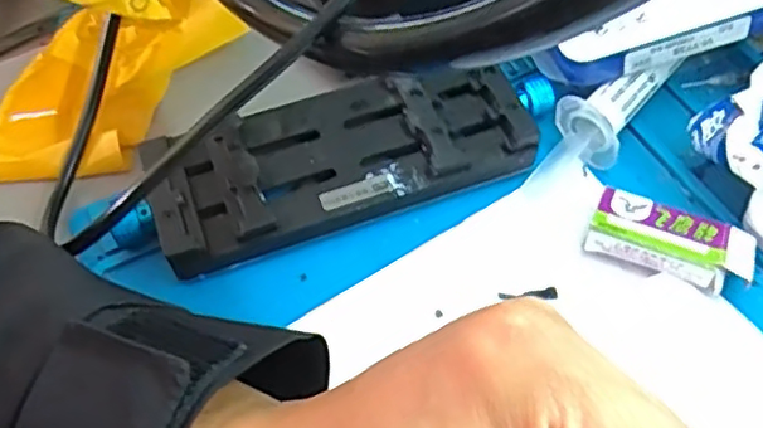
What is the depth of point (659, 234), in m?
0.274
